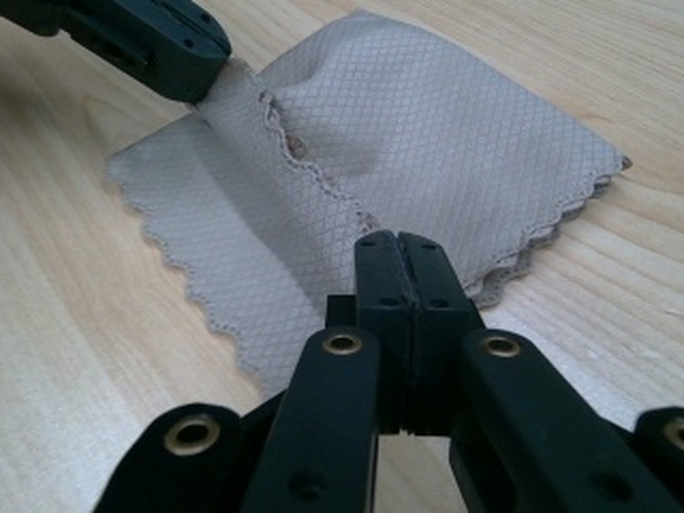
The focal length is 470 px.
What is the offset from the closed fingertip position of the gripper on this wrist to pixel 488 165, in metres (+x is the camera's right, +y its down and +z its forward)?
(0.029, -0.032, 0.016)

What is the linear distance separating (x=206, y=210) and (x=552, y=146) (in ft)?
0.355

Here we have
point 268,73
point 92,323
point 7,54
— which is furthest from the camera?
point 7,54

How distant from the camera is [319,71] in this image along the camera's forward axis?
0.154 meters

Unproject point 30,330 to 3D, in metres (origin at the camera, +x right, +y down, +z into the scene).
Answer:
(-0.090, 0.021, 0.137)

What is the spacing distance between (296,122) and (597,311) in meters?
0.102

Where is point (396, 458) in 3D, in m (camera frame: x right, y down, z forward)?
(0.013, 0.048, 0.109)

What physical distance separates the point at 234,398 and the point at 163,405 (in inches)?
0.88

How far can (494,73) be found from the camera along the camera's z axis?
14.7 cm

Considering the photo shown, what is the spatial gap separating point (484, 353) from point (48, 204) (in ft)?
0.521

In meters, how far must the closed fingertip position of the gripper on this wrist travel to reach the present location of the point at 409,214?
0.024

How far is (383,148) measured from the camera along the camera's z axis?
0.143m

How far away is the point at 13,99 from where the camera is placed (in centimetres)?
19.6

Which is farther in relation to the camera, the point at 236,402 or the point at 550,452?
the point at 236,402

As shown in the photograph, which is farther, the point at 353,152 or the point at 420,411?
the point at 353,152

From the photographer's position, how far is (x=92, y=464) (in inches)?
4.52

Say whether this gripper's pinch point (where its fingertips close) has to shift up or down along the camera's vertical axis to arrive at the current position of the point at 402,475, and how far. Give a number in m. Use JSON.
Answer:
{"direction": "down", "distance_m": 0.044}

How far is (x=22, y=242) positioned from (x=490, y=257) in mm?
147

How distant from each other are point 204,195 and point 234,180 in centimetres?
1.1

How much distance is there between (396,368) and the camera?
7.4cm

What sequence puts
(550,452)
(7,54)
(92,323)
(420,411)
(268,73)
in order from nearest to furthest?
(550,452), (420,411), (92,323), (268,73), (7,54)

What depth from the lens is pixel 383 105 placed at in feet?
0.489

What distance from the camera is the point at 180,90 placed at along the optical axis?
147 millimetres

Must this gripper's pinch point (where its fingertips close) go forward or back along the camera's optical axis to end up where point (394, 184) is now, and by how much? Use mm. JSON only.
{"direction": "forward", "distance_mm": 23}

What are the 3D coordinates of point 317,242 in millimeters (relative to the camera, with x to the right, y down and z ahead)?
(-6, -4, 118)

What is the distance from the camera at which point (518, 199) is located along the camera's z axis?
0.399 ft

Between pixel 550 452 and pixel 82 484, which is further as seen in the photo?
pixel 82 484
